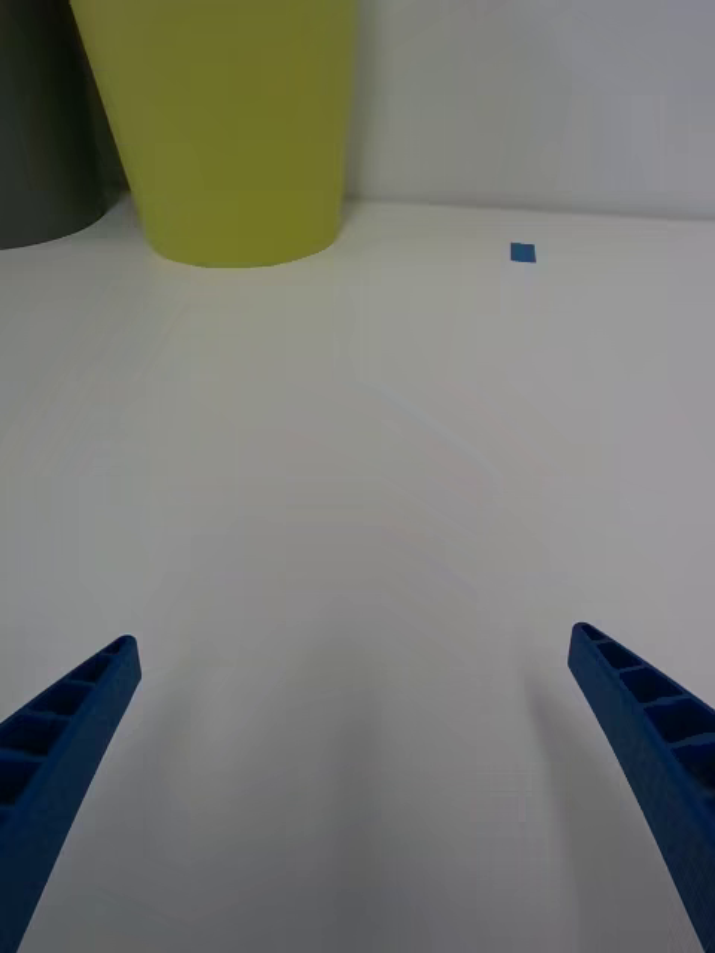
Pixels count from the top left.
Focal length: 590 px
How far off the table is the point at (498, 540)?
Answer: It's 0.0 centimetres up.
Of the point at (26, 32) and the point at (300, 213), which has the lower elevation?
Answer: The point at (300, 213) is lower.
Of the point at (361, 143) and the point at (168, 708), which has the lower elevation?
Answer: It's the point at (168, 708).
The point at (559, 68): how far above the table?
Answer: Its height is 11.0 centimetres.
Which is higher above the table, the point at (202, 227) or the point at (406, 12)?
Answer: The point at (406, 12) is higher.
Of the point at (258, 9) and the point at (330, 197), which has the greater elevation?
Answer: The point at (258, 9) is higher.
